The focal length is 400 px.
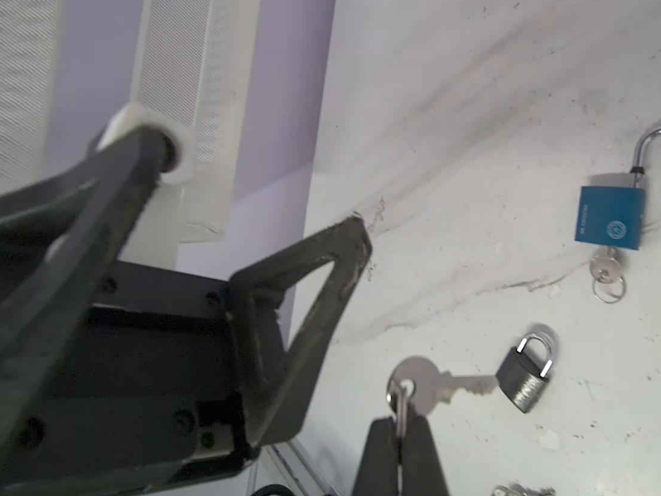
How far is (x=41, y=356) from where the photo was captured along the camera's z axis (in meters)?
0.098

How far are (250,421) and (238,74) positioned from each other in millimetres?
379

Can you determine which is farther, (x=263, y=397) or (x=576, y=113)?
(x=576, y=113)

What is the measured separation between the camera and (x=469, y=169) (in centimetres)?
33.9

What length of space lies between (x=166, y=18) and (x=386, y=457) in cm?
54.6

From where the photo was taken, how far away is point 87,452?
0.406ft

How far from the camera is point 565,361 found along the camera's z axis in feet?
0.851

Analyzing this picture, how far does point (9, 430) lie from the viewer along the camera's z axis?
0.102 meters

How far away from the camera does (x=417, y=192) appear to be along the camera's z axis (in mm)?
398

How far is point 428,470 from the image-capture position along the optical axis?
0.077 m

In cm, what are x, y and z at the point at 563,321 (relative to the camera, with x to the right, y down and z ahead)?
(16.0, 4.7, 26.1)

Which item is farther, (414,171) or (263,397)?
(414,171)

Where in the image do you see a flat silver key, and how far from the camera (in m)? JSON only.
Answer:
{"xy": [428, 384], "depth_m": 0.098}

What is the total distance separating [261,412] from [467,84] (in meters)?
0.311

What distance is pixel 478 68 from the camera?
33.3 cm

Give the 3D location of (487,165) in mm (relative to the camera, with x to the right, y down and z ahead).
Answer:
(133, -66, 323)

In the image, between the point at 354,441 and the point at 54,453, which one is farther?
the point at 354,441

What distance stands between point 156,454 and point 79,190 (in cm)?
7.6

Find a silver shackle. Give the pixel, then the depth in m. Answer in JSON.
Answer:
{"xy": [551, 344], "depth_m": 0.267}
